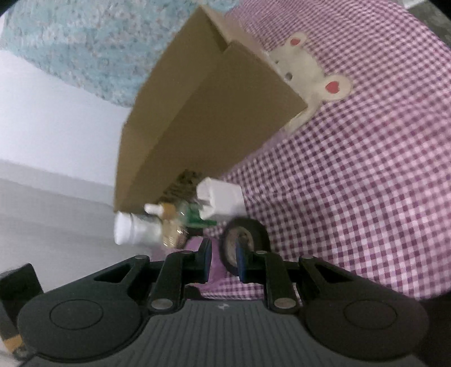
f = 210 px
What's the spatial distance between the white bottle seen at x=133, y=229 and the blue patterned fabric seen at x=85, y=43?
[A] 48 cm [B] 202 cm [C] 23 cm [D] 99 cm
D
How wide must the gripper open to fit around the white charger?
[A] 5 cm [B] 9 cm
A
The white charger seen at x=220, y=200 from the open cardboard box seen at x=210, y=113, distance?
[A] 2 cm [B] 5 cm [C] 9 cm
C
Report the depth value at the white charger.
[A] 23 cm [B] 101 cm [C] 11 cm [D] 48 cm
A
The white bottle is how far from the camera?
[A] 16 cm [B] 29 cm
B
